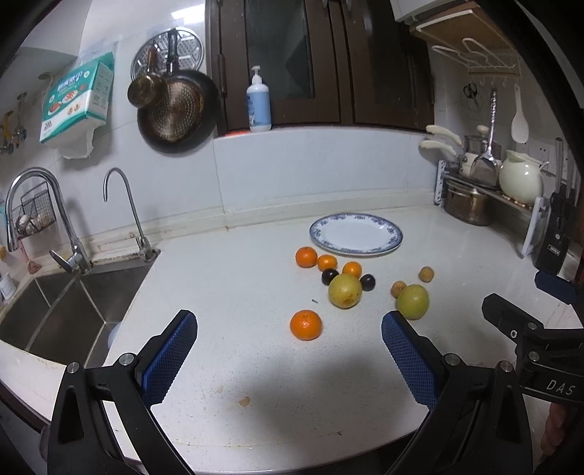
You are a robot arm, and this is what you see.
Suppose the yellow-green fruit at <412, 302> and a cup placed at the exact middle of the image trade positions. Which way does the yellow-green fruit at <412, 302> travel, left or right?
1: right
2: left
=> 2
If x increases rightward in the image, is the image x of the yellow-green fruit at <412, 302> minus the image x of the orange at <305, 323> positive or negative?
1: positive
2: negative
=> 1
